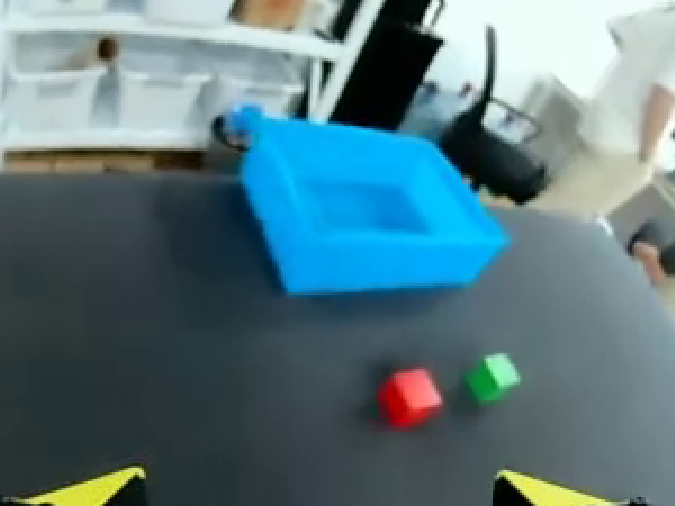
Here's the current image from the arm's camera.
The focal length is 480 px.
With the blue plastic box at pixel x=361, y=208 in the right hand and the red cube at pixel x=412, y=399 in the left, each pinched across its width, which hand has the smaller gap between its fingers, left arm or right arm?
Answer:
left arm
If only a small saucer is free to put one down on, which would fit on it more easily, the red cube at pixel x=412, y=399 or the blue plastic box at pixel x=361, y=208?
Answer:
the red cube
